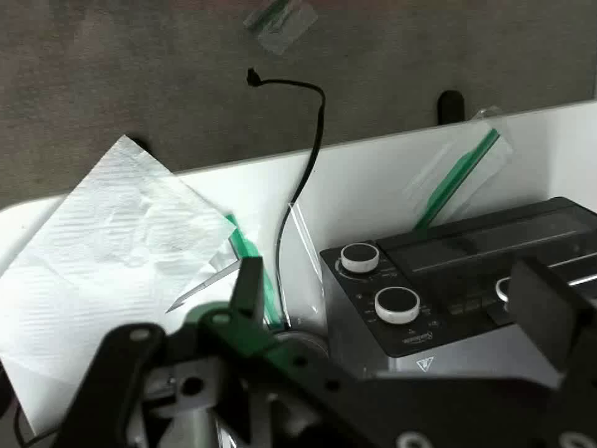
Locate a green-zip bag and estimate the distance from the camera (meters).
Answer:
[456,180], 0.595 meters

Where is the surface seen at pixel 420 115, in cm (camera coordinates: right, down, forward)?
(38.1, -34.0, 143.0)

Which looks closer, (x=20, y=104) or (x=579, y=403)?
(x=579, y=403)

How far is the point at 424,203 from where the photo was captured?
59.4cm

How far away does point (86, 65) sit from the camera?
111.1cm

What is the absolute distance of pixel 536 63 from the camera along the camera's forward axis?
1.50 m

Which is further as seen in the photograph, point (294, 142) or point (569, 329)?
point (294, 142)

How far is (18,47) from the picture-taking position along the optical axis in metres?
1.06

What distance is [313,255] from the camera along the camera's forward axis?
0.57 meters

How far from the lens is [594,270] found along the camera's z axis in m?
0.44

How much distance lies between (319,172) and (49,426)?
44.0 centimetres

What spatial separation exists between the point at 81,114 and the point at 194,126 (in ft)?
0.91

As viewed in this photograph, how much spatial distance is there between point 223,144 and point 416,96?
2.008 feet

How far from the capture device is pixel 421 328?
42.8cm

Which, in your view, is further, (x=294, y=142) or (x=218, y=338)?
(x=294, y=142)

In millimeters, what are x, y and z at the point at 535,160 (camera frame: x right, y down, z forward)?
(322, -87, 620)

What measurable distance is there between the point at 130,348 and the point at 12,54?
3.987 ft

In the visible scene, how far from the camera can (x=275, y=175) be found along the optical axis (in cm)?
52.2
